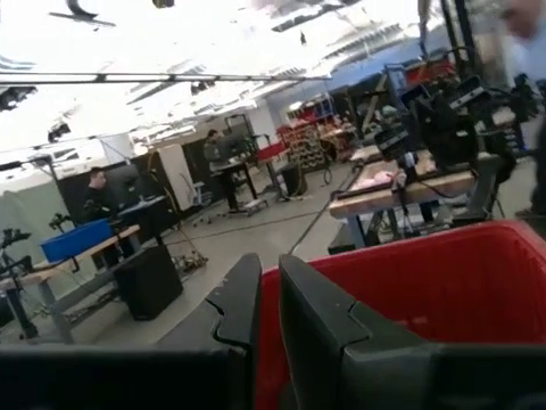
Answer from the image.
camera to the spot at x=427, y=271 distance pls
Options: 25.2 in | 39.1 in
25.2 in
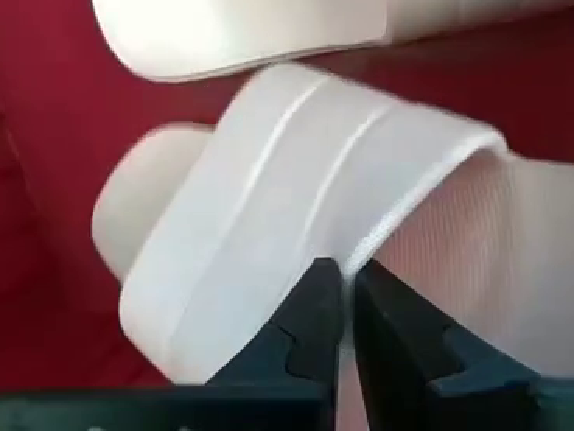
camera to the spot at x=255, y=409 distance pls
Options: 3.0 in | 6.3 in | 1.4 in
1.4 in
